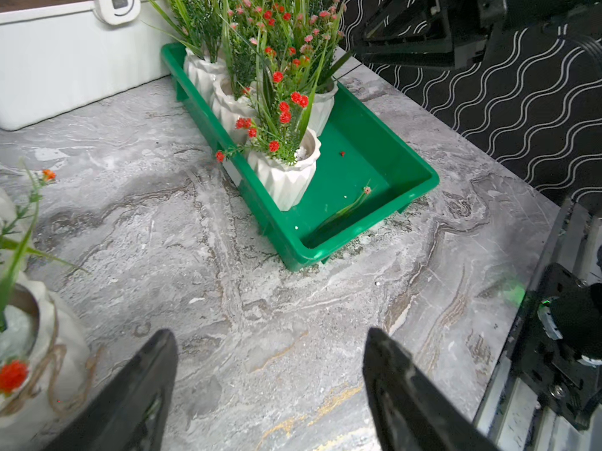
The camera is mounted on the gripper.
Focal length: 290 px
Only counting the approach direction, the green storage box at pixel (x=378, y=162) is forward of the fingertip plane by 0.350 m.
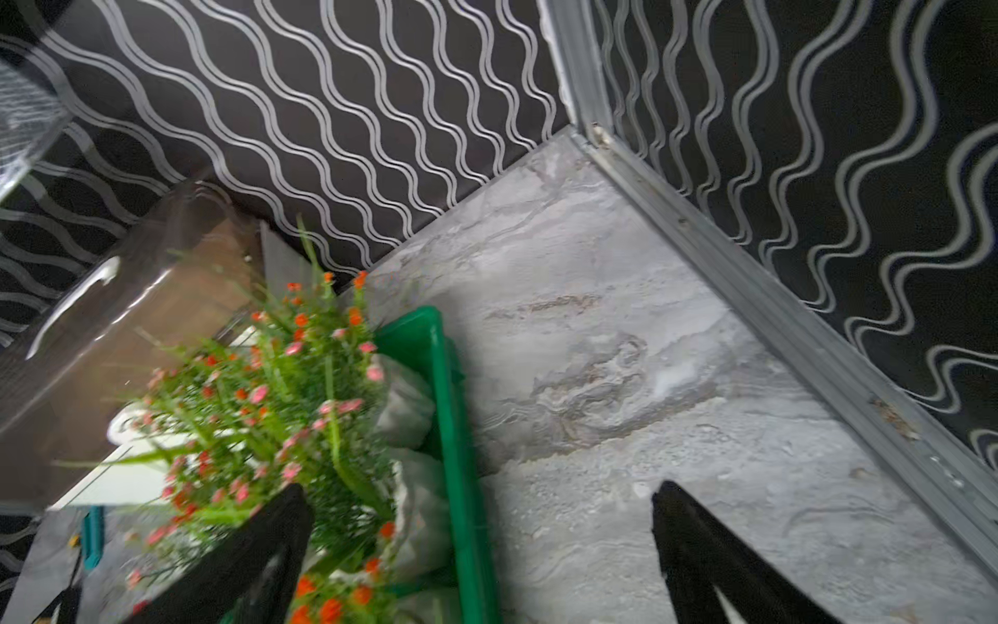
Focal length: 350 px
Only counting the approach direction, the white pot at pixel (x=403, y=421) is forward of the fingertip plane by 0.171 m.
